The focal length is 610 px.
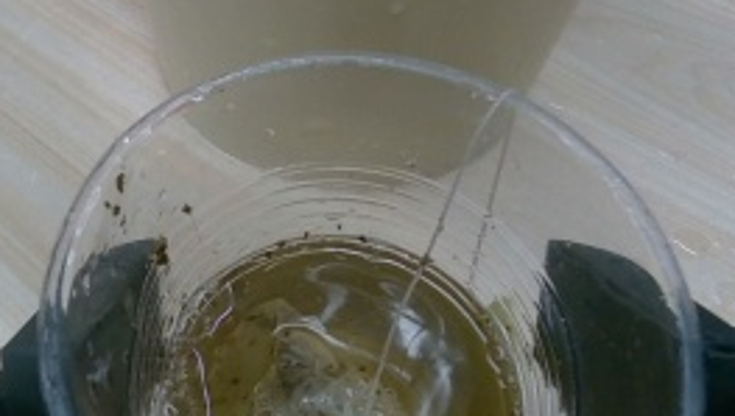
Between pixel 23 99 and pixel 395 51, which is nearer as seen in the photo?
pixel 395 51

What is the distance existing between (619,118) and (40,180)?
7.60 inches

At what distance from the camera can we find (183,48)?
0.172 meters

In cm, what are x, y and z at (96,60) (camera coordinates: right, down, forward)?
(-9.8, -5.3, 21.1)

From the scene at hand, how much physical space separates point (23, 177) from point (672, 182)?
0.206m

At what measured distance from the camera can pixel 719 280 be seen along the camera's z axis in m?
0.188

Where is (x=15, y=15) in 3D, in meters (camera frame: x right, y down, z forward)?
(-0.134, -0.074, 0.220)

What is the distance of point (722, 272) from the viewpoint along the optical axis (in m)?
0.189

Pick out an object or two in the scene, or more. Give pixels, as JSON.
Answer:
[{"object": "clear plastic cup", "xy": [361, 375]}]

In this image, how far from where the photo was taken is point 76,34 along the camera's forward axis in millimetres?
218

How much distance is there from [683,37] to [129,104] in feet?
0.689

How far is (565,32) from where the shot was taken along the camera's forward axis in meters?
0.247

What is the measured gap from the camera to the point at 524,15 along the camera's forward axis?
153 mm

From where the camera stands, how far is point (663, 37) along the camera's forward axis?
0.251 meters

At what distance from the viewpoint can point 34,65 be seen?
8.11 inches

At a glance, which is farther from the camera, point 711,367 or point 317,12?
point 317,12

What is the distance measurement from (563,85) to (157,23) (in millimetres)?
142

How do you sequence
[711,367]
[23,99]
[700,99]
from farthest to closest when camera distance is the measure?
[700,99]
[23,99]
[711,367]
